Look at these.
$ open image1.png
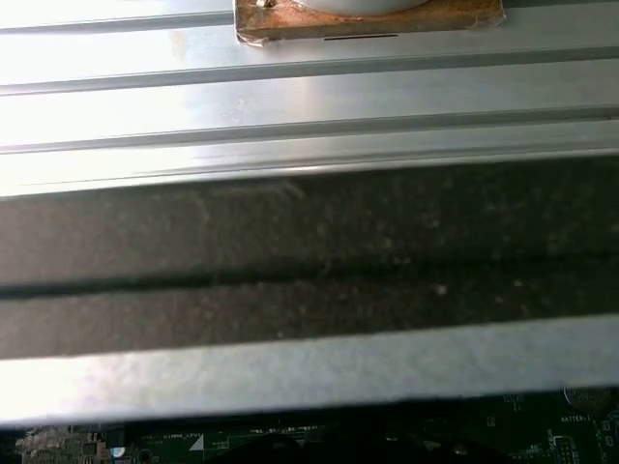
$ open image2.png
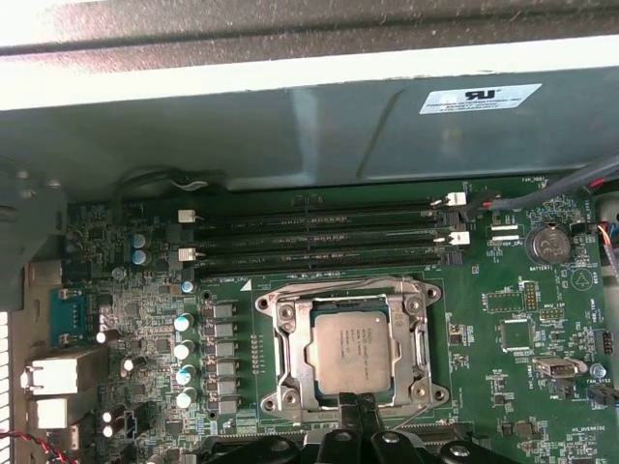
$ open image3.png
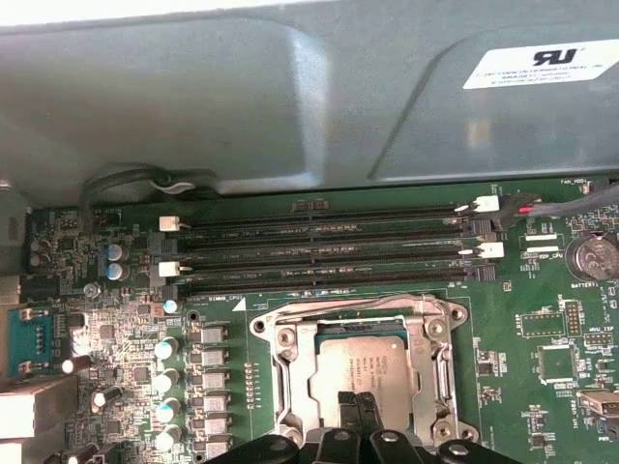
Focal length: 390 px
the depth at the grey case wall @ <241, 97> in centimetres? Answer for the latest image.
around 9.7 centimeters

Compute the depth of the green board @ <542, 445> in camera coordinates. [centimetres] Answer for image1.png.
around 16.2 centimeters

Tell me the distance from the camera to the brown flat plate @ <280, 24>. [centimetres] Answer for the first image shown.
around 21.4 centimeters

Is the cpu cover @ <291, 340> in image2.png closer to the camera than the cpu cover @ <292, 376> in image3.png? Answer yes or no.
no

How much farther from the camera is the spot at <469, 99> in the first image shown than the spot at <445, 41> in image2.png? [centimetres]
14.4 centimeters

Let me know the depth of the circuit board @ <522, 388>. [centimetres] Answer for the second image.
around 20.9 centimeters

